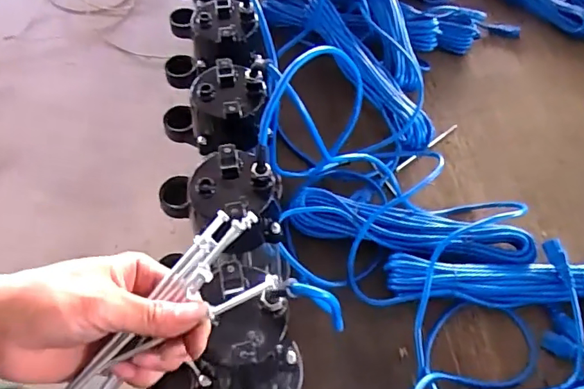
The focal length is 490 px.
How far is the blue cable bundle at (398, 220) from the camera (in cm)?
68.0
